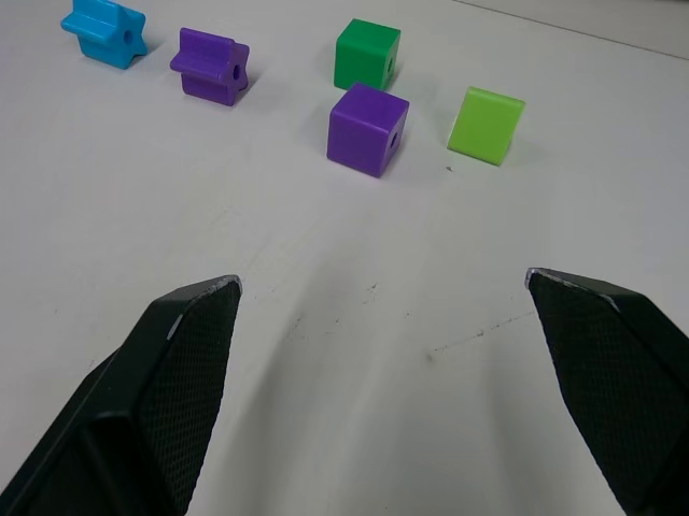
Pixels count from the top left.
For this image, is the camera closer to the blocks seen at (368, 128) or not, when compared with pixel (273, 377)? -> No.
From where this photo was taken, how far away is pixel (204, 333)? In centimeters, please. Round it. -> 8 cm.
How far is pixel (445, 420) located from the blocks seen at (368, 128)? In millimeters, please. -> 120 mm.
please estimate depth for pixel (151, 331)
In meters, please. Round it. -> 0.07 m.
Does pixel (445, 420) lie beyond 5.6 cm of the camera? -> Yes.
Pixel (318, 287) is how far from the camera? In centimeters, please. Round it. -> 16 cm.
